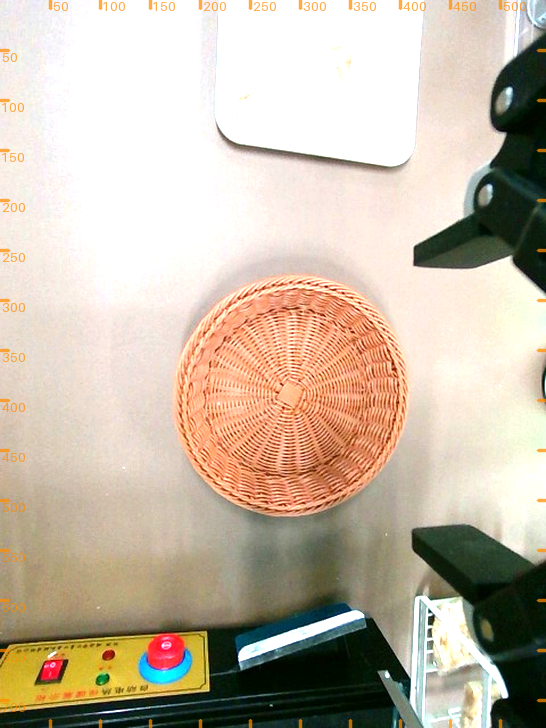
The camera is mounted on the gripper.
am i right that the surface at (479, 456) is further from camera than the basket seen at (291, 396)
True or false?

true

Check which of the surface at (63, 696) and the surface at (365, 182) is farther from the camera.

That's the surface at (365, 182).

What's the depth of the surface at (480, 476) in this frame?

The surface at (480, 476) sits about 26.1 inches away.

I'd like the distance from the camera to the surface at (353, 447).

The camera is 23.4 inches from the surface at (353, 447).

